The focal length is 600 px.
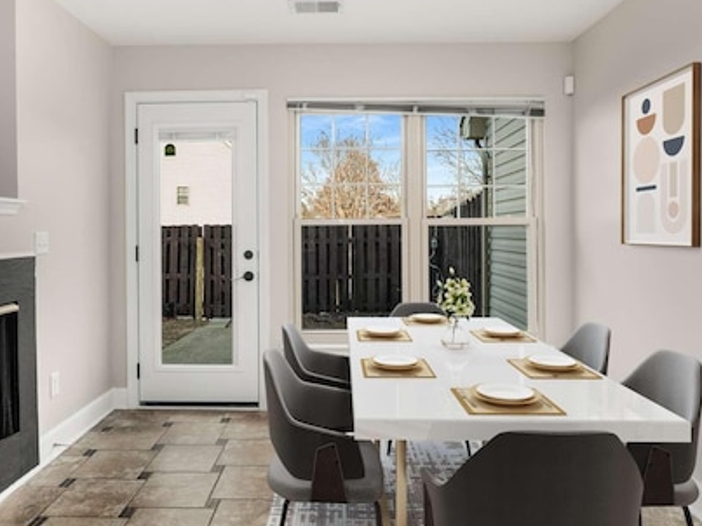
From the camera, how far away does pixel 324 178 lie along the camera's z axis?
4479 millimetres

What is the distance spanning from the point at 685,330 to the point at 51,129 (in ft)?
11.8

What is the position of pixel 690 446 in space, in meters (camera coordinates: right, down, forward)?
(1.14, 0.62, 2.08)

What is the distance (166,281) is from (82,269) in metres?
0.65

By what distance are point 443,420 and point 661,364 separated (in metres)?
1.13

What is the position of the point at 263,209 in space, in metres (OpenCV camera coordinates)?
(-0.64, -0.39, 4.33)

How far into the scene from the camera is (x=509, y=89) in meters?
4.35

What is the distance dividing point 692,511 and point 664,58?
2256mm

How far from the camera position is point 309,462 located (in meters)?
2.07

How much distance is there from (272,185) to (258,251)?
50 centimetres

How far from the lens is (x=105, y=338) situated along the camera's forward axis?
4314mm

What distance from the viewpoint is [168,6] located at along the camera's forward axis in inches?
138

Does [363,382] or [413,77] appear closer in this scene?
[363,382]

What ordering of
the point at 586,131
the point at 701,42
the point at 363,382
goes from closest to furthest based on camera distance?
the point at 363,382
the point at 701,42
the point at 586,131

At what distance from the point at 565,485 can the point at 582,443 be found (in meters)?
0.12

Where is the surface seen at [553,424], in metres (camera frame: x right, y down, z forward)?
(0.57, 0.45, 1.73)

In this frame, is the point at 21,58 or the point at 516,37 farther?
the point at 516,37

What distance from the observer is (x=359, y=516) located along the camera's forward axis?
9.15ft

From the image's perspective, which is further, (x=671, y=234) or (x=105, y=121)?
(x=105, y=121)

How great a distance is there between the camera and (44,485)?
3120 millimetres

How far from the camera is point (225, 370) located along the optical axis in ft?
14.6

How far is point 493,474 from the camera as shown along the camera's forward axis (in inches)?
58.7

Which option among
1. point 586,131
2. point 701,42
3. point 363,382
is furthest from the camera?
point 586,131
